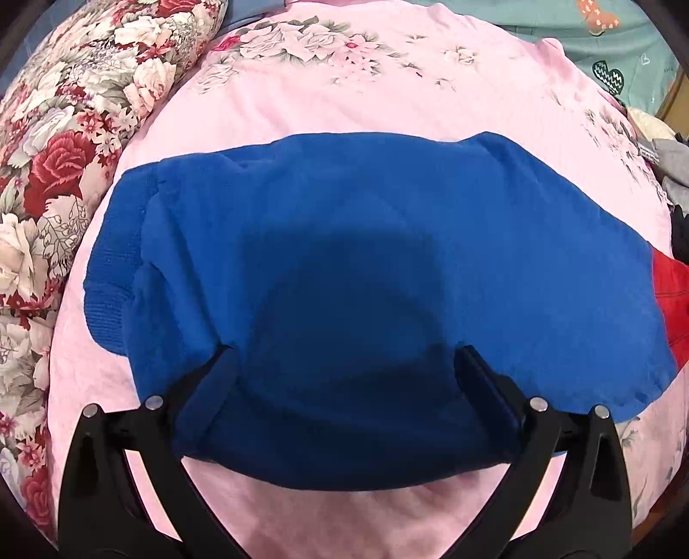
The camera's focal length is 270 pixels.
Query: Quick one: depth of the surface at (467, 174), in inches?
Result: 5.5 inches.
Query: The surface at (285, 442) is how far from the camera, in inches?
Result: 3.7 inches.
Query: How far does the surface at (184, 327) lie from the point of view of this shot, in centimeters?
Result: 10.0 centimeters.
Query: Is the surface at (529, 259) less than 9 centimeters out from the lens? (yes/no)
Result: No.
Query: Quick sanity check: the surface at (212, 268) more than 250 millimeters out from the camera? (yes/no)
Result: No.
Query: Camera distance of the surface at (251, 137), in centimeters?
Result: 17.8 centimeters.
